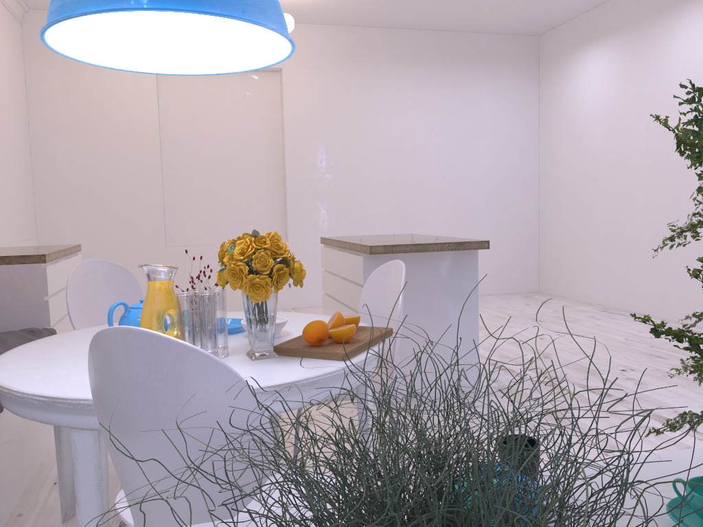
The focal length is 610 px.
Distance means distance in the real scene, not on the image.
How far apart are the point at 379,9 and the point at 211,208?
2567 mm

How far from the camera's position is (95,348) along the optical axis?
109 centimetres

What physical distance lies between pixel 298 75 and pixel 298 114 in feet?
1.27

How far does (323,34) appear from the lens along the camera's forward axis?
20.6 feet

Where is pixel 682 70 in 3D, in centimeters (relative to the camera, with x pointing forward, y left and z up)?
(496, -270, 157)

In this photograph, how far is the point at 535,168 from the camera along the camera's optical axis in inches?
277

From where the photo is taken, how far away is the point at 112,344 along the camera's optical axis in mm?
1026

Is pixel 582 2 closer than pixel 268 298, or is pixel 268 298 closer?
pixel 268 298

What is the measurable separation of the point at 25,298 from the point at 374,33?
184 inches

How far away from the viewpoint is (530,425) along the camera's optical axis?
283 centimetres

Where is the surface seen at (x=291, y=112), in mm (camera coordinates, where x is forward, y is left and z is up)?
(6260, 618, 1556)

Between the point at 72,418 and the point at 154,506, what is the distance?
44 cm

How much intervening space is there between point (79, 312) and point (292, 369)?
1.35 metres

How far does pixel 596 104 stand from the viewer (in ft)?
19.7

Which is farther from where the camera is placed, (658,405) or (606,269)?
(606,269)

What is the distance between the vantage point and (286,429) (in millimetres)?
2859

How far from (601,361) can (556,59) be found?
13.0ft

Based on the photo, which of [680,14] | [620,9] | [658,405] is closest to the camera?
[658,405]

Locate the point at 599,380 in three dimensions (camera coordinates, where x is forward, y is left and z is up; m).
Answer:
(3.52, -1.43, -0.68)

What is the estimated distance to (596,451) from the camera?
8.26 ft

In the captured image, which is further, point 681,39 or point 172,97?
point 172,97

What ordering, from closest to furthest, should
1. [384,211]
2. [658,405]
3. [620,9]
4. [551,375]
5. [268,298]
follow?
[268,298], [658,405], [551,375], [620,9], [384,211]

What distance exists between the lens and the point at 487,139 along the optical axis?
6853 mm
